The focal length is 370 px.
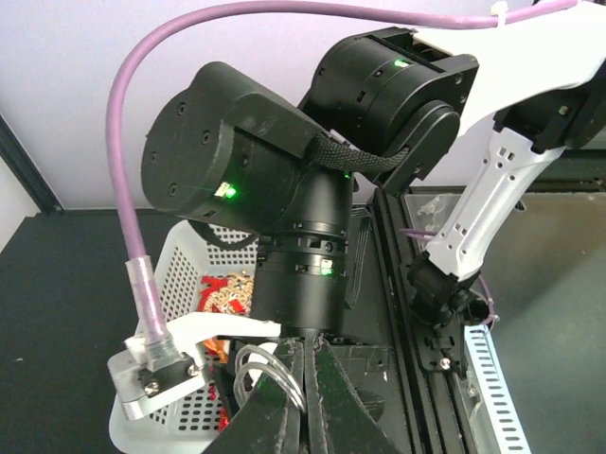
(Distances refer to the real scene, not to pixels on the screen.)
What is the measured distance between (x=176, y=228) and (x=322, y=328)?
458 mm

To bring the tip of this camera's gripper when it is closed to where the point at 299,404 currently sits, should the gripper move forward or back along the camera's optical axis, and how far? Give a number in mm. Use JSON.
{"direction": "back", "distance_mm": 33}

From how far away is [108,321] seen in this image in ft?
1.993

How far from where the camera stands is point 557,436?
0.489m

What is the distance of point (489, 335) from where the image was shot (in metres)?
0.587

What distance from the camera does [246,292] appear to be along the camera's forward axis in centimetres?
62.9

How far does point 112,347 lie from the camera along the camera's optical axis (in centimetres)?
57.7

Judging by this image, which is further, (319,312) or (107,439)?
(107,439)

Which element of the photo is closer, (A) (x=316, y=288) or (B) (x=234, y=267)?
(A) (x=316, y=288)

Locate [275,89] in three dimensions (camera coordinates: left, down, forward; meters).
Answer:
(0.053, -0.249, 0.661)

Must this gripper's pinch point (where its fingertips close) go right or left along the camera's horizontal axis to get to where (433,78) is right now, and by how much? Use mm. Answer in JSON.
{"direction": "right", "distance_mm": 62}

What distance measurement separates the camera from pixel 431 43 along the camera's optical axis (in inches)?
8.38

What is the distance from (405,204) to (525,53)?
0.560 metres

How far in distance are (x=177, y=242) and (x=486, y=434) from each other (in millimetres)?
524

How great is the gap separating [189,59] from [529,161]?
1.739 feet

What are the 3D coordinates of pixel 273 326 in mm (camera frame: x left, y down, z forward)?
(17, 52, 199)

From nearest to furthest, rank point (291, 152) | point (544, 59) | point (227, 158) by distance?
1. point (227, 158)
2. point (291, 152)
3. point (544, 59)

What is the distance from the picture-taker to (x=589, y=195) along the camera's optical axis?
0.810 metres

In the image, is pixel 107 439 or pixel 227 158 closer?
pixel 227 158

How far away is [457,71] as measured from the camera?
188 millimetres

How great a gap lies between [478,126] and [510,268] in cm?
28.0

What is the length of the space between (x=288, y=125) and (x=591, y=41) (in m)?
0.261

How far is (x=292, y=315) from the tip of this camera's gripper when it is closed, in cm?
10.4

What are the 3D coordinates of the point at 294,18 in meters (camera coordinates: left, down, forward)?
(0.015, -0.330, 0.577)

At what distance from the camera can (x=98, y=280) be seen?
0.663 m

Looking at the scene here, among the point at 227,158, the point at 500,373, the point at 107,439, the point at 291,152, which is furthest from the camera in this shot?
the point at 500,373

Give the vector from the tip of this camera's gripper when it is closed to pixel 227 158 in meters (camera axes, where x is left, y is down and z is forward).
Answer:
(0.032, -0.062, 0.054)
